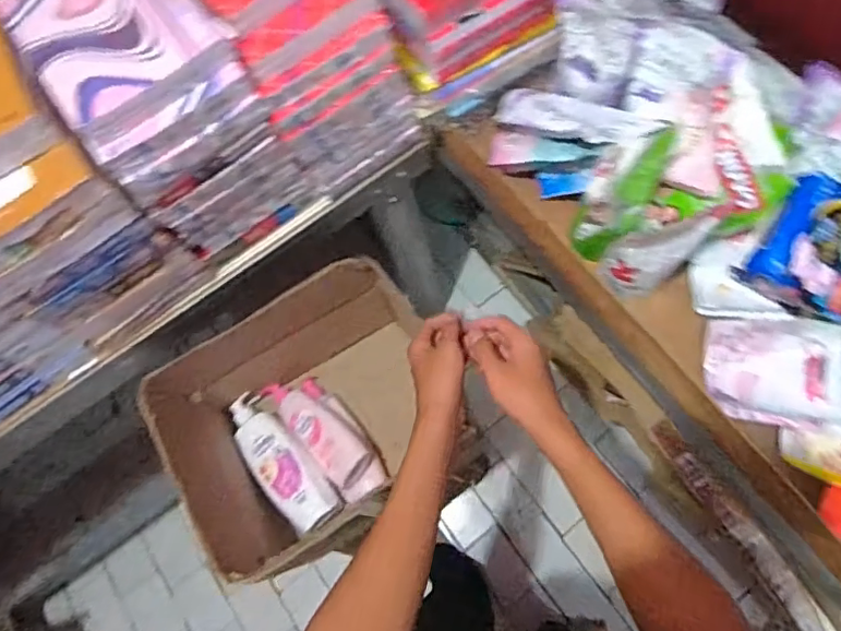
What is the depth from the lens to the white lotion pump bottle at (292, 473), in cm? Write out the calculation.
Edge pixels: (231, 404), (324, 519)
Physical size parallel to the image plane: about 23.7 cm
Apparent size = sqrt((324 - 231)^2 + (519 - 404)^2) = 148 px
Focal length: about 600 px
Distance from the camera = focal length * physical size / apparent size = 600 * 23.7 / 148 = 96.1 cm
